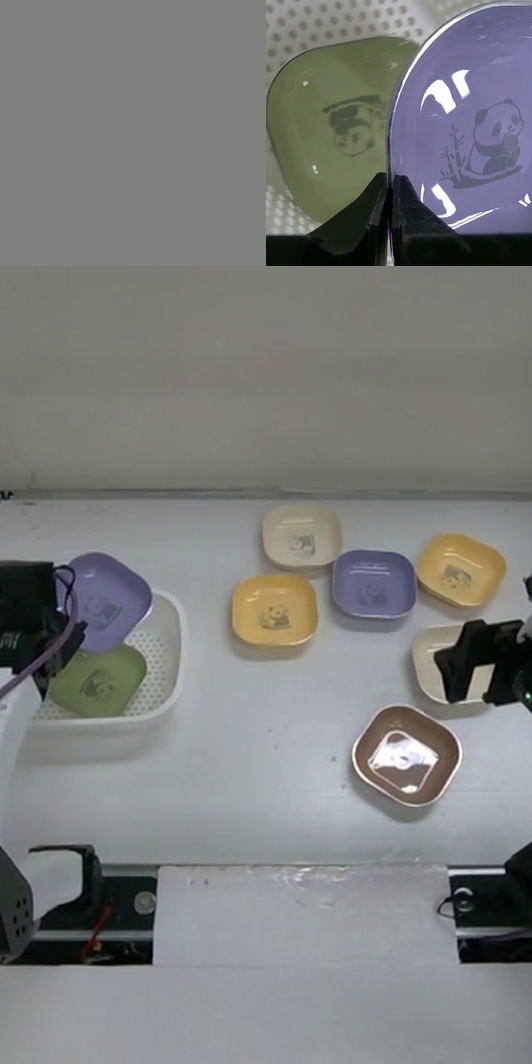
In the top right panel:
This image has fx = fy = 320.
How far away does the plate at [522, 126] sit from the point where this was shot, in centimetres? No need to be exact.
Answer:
Around 17 centimetres.
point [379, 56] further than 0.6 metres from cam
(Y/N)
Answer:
N
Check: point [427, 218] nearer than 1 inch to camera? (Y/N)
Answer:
N
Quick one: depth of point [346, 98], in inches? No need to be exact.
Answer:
It's roughly 10 inches from the lens.
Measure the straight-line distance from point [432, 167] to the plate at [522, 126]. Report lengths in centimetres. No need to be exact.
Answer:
They're about 6 centimetres apart.
